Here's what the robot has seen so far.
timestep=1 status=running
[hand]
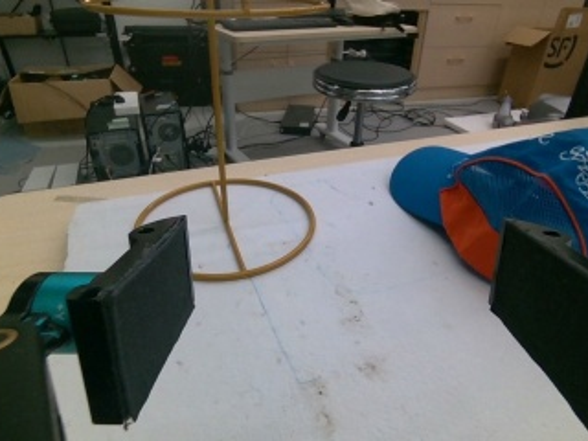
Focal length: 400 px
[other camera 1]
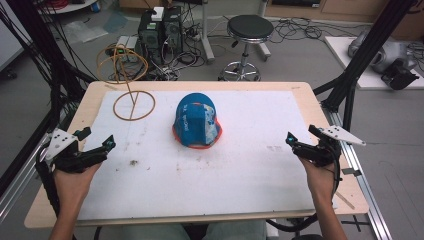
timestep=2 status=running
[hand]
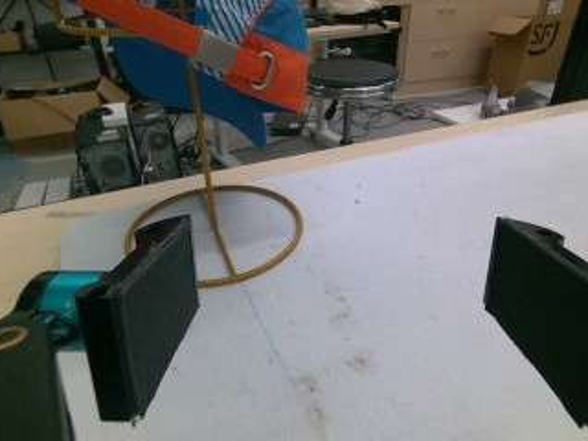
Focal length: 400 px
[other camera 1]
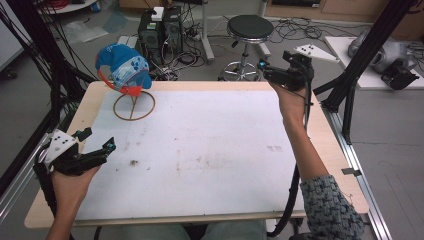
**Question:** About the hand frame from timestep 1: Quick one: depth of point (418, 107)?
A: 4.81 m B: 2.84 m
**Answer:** B

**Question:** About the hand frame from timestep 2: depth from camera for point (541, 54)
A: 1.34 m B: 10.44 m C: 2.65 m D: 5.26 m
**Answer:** C

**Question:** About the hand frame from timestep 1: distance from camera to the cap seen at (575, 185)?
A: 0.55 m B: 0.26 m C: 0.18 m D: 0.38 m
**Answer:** B

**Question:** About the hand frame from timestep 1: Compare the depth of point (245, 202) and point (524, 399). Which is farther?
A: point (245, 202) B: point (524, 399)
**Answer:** A

